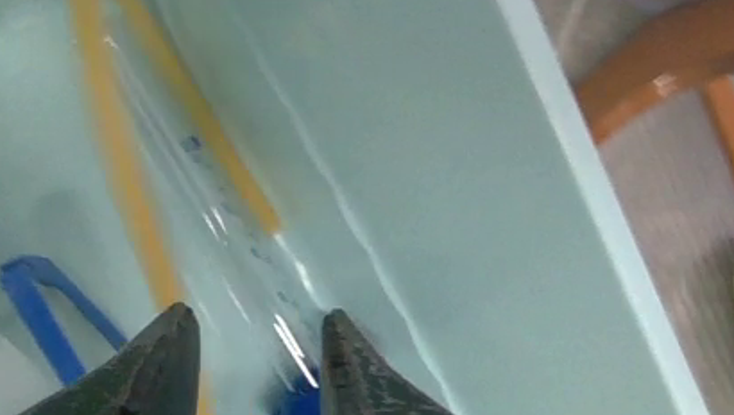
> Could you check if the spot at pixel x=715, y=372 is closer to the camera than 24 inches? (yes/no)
Yes
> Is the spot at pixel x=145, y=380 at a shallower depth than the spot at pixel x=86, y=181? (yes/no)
Yes
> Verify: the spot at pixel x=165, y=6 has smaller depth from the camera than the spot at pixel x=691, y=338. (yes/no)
Yes
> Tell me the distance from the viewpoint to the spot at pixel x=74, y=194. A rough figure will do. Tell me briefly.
10 inches.
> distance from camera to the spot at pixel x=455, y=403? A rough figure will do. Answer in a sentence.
It's about 12 inches away.
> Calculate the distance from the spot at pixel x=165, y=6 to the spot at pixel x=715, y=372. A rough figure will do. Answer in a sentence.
I'd say 15 inches.
